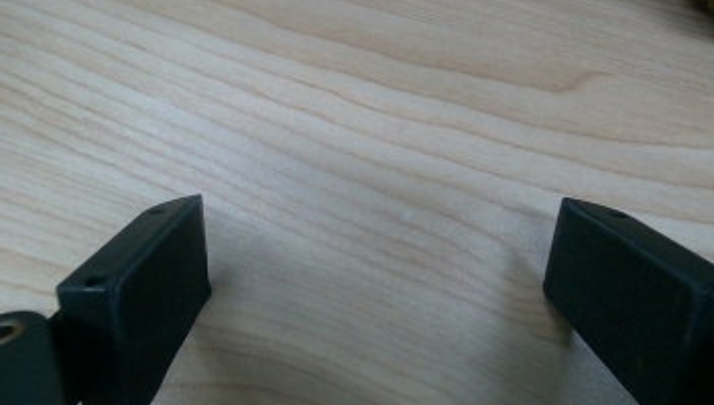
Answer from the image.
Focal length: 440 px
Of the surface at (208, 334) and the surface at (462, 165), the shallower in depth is the surface at (208, 334).
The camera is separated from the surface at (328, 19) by 14.4 centimetres.
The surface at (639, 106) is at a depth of 13.1 centimetres.
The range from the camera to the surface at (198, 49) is 13.6 centimetres.
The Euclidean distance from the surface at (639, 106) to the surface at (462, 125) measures 5.2 centimetres.
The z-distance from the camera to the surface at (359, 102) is 12.8 centimetres.
